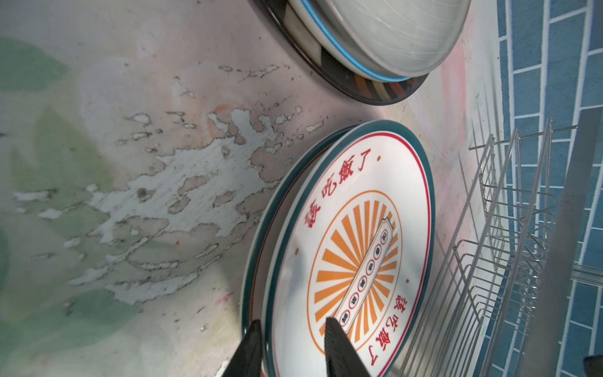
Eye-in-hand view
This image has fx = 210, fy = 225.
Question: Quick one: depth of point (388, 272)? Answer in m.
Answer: about 0.187 metres

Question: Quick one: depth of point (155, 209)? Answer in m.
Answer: about 0.096 metres

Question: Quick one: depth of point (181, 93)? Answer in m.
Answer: about 0.096 metres

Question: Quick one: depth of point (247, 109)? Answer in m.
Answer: about 0.115 metres

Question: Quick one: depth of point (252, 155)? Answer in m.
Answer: about 0.120 metres

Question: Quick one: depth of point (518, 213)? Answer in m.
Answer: about 0.579 metres

